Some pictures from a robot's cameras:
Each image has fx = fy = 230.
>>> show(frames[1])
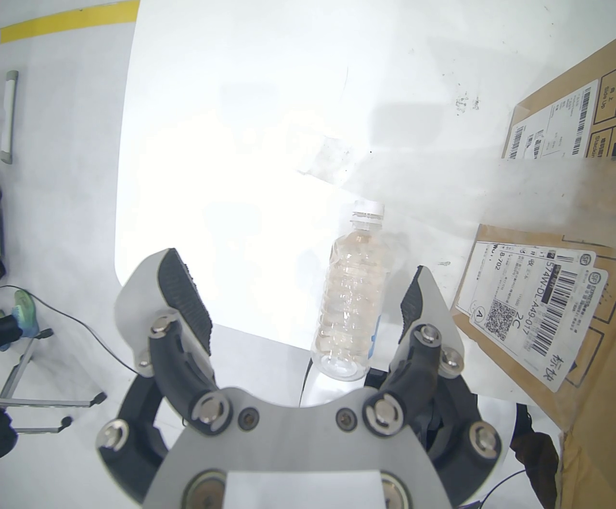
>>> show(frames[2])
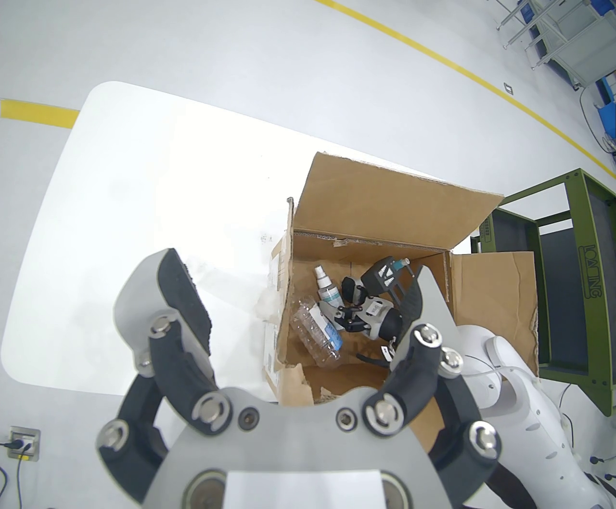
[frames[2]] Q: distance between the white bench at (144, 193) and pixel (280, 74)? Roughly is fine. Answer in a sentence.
The white bench at (144, 193) and pixel (280, 74) sit about 129 centimeters from each other.

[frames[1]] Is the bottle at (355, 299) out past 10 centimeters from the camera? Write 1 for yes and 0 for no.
1

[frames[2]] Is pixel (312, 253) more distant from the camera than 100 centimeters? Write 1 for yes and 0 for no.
0

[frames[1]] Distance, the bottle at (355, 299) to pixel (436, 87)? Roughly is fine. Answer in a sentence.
A straight line from the bottle at (355, 299) to pixel (436, 87) would be 23 centimeters long.

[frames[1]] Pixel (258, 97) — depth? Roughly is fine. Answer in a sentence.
The range from the camera to pixel (258, 97) is 26 centimeters.

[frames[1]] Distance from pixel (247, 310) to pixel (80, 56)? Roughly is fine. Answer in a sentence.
From pixel (80, 56) to pixel (247, 310) it is 150 centimeters.

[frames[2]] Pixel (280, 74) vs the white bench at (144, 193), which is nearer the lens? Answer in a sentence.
For pixel (280, 74) versus the white bench at (144, 193), closer to the camera is the white bench at (144, 193).

